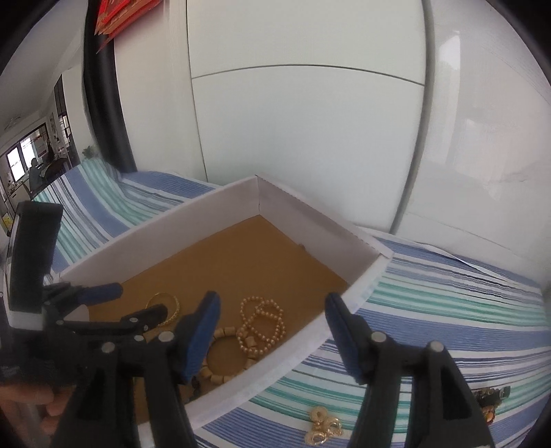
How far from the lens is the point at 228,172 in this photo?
525 millimetres

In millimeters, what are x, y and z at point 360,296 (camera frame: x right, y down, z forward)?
(100, 68, 220)

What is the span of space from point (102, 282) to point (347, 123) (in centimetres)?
55.6

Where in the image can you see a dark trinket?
[491,401]

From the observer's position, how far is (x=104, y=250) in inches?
11.02

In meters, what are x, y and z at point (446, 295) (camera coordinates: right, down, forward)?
(0.339, 0.115, 0.296)

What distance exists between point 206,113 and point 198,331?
1.654 feet

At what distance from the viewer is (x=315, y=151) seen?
1.312 feet

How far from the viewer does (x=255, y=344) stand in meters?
0.257

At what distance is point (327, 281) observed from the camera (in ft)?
1.133

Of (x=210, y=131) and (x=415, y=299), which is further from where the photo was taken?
(x=210, y=131)

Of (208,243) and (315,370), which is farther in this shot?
(208,243)

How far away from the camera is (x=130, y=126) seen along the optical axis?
0.470m

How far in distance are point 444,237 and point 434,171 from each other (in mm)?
165

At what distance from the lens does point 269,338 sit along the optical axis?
272mm

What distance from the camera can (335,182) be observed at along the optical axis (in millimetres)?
426

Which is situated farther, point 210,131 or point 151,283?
point 210,131

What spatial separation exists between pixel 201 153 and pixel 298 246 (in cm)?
36.1

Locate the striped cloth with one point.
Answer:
(448, 310)
